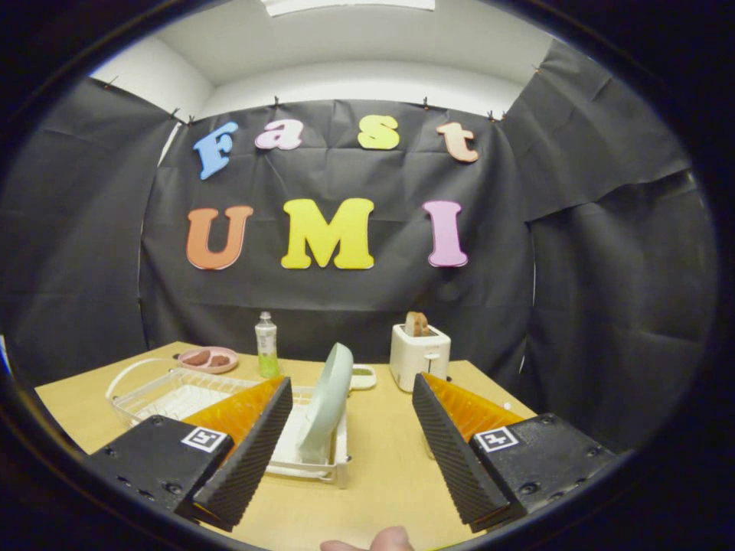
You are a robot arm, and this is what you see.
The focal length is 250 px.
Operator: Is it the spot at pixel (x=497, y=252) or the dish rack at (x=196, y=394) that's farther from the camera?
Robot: the spot at pixel (x=497, y=252)
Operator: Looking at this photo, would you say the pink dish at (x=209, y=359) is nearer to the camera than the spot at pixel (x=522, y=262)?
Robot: yes
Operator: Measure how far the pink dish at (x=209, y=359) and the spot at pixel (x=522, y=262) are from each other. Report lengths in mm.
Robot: 1226 mm
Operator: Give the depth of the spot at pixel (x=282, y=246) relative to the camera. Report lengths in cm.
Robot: 86.4 cm
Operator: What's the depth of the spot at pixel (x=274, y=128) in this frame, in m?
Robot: 0.863 m
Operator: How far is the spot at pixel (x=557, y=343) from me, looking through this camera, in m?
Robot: 0.678 m
